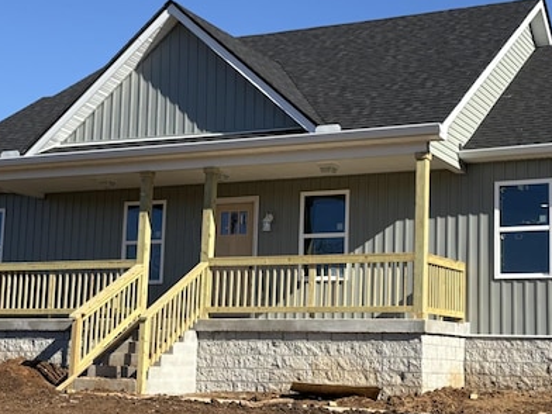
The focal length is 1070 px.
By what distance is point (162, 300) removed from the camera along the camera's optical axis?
14.8 meters

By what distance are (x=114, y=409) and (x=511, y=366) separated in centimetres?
645

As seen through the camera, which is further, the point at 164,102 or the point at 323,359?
the point at 164,102

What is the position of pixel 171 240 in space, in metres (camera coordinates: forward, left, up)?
(18.43, 1.80, -0.57)

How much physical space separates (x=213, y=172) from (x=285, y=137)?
5.11ft

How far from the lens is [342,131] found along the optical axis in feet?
48.8

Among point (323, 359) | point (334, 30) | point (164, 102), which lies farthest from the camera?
point (334, 30)

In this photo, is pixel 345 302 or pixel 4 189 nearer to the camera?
pixel 345 302

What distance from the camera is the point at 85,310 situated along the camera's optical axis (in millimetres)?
14580

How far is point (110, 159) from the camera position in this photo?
664 inches

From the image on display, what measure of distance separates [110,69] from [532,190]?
702 cm

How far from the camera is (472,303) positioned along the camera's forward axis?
51.4ft

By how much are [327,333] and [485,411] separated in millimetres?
2717

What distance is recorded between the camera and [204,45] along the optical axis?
17.2 meters

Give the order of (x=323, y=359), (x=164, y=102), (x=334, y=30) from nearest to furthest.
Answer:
1. (x=323, y=359)
2. (x=164, y=102)
3. (x=334, y=30)

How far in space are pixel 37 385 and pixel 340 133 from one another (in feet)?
17.8

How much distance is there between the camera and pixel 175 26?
17583 mm

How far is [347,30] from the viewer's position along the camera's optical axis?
66.3 feet

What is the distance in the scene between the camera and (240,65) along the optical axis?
16560 mm

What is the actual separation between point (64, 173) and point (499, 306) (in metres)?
7.24

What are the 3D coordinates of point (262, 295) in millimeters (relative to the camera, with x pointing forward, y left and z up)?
(16947, 211, -1395)

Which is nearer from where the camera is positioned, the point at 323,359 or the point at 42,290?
the point at 323,359

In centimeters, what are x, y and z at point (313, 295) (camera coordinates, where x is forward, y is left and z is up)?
(1507, -53, -124)
